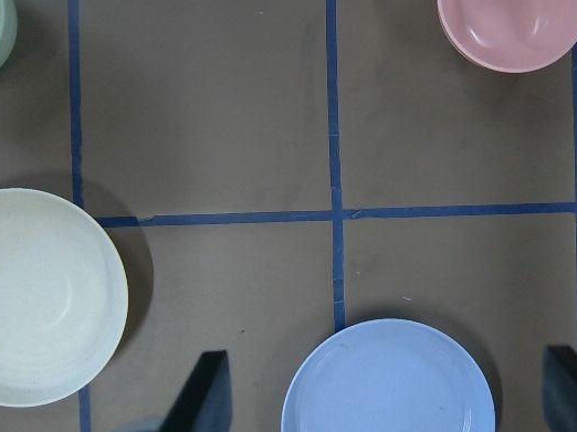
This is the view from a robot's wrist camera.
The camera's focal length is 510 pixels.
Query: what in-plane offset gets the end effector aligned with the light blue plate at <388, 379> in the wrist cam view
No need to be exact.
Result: 3 cm right; 17 cm down
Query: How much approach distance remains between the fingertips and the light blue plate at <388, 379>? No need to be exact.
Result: 32 cm
